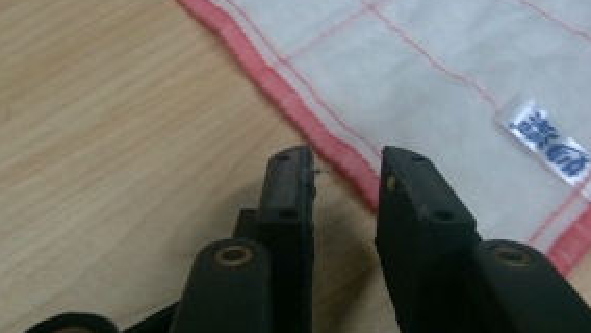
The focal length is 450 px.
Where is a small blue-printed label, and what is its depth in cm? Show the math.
Location: (552, 142)
Edges: (508, 104), (585, 174)
Size in the image = √((585 - 508)² + (174 - 104)²) = 104 px
Real size ≈ 3.0 cm
Depth = focal length · real size / size in the image = 450 · 3.0 / 104 = 13.0 cm
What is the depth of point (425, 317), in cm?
7.7
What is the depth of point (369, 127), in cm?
13.1
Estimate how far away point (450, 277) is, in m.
0.075
